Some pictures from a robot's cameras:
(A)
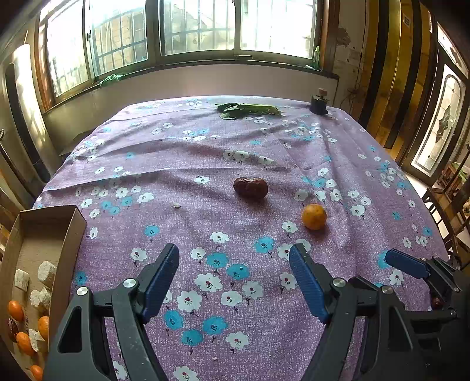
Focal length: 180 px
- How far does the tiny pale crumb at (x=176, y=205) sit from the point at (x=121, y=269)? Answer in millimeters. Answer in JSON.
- {"answer_mm": 116}
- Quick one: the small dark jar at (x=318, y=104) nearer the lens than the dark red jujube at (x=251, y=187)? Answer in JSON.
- {"answer": false}
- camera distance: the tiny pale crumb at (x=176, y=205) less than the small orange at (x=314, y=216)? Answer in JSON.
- {"answer": false}
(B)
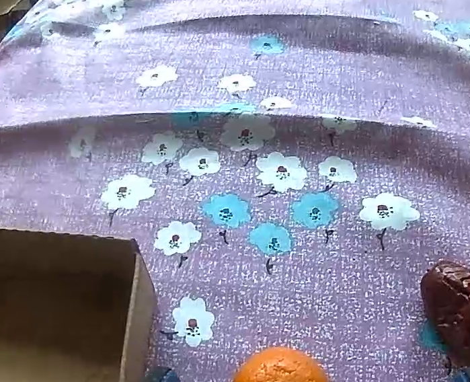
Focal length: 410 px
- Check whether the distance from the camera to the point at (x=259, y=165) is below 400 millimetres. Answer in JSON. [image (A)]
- {"answer": true}
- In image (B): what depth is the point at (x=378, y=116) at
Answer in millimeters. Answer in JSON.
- {"answer_mm": 224}
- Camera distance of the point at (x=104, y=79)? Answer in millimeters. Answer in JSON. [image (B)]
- {"answer_mm": 274}
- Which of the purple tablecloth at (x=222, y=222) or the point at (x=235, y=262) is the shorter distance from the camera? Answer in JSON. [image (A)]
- {"answer": "point at (x=235, y=262)"}
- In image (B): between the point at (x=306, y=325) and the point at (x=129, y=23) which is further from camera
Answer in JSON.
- {"answer": "point at (x=129, y=23)"}
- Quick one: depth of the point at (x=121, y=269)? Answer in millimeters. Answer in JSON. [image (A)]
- {"answer_mm": 174}
